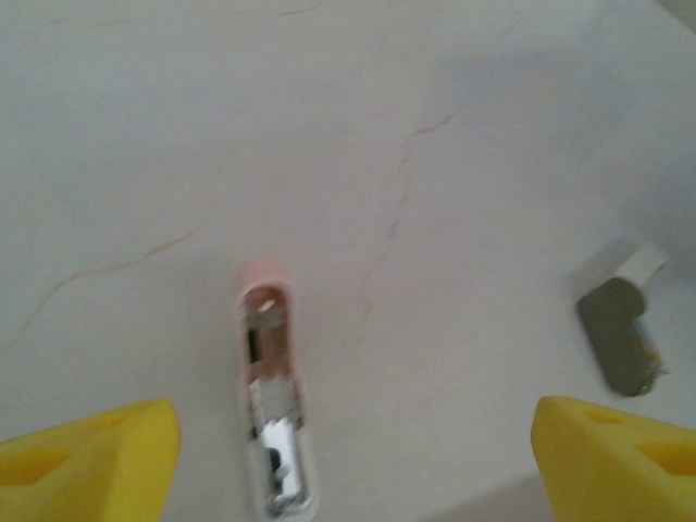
Input: what is distance of point (x=621, y=381) to the camera
A) 10.2cm B) 15.4cm C) 23.4cm D) 6.7cm
Output: C
Input: Point (x=349, y=346) from point (x=621, y=381), distance?
A) 23.5cm B) 36.3cm C) 9.8cm D) 15.2cm
Output: D
Input: Point (x=330, y=149) — depth?
A) 29.9cm B) 16.9cm
Output: A
Input: Point (x=596, y=81) from point (x=330, y=149), distance?
A) 30.6cm B) 20.0cm
Output: A
Input: Tell me the distance between the camera and point (x=596, y=81).
A) 11.1cm B) 82.3cm C) 21.7cm D) 42.2cm
Output: D
Input: Is point (x=20, y=109) at less than 10cm from the camera?
A) Yes B) No
Output: B
